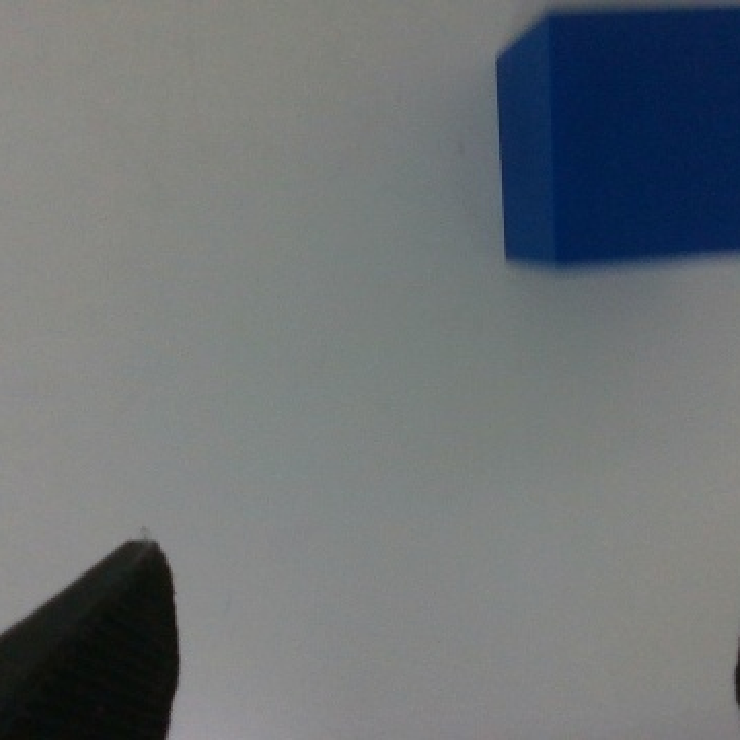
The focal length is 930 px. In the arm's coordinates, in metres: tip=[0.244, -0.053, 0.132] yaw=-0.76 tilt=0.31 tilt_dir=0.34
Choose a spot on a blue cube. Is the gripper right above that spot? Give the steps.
Blue cube: at (638, 89)
Spot straight below the gripper: (360, 459)
Error right in the image ≈ 0.054 m
Error up in the image ≈ 0.084 m
Image right, in the arm's axes = (cos(yaw), sin(yaw)) = (cos(-0.76), sin(-0.76)) = (0.725, -0.689)
Image up, in the arm's axes = (-sin(yaw), cos(yaw)) = (0.689, 0.725)
Move = error right × image right + error up × image up = 0.054 × (0.725, -0.689) + 0.084 × (0.689, 0.725) = (0.097, 0.024) m
New position = tip + move = (0.244, -0.053) + (0.097, 0.024) = (0.341, -0.029) m
Length of the move = √(0.097² + 0.024²) = 0.100 m
Lined up (within 0.02 m)? 0.100 ≥ 0.02, so no
